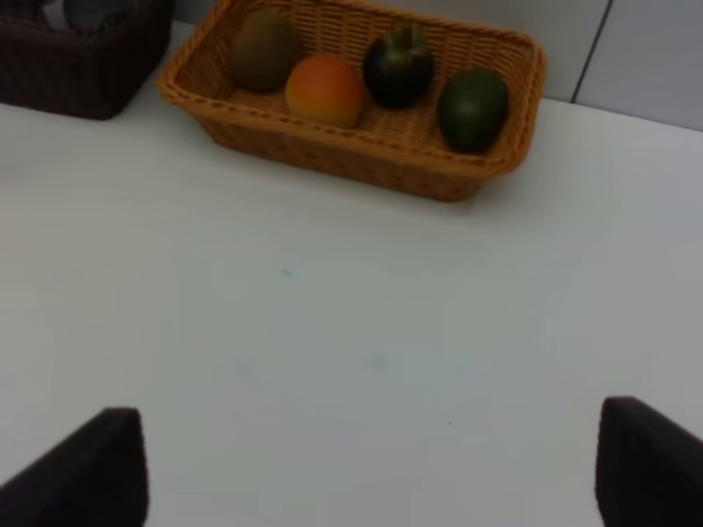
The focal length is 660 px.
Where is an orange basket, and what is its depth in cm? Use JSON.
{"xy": [328, 148], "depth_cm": 51.8}
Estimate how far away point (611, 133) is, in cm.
62.5
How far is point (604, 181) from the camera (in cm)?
58.1
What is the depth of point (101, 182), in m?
0.55
